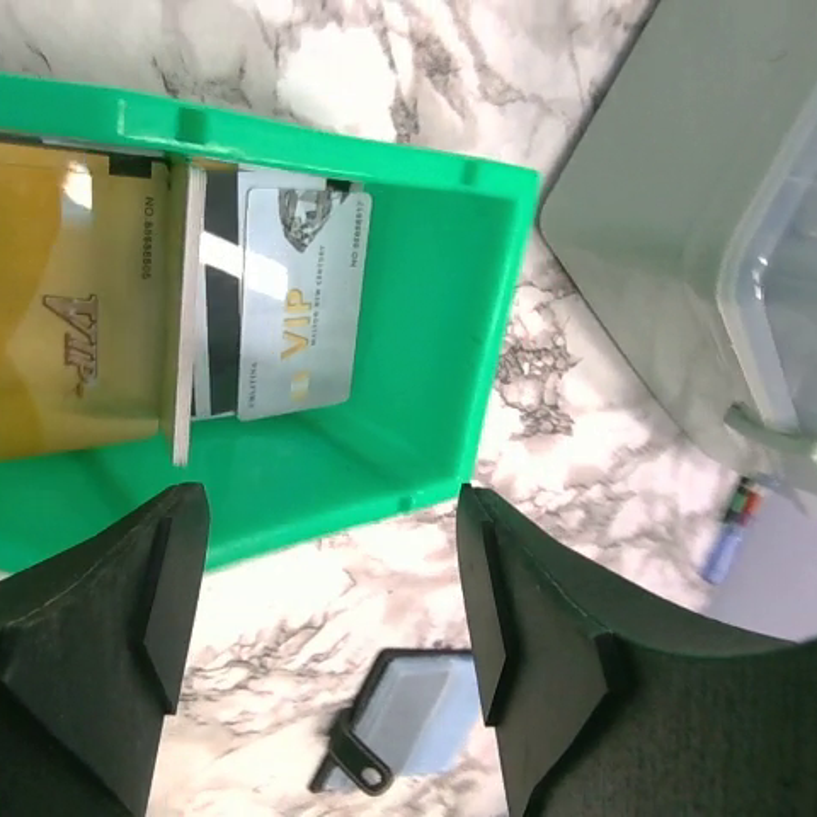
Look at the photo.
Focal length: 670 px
Ignoring sideways offset, the green bin at (x=322, y=162) is ahead of the fingertips along the gripper's pointing direction by 2.8 inches.
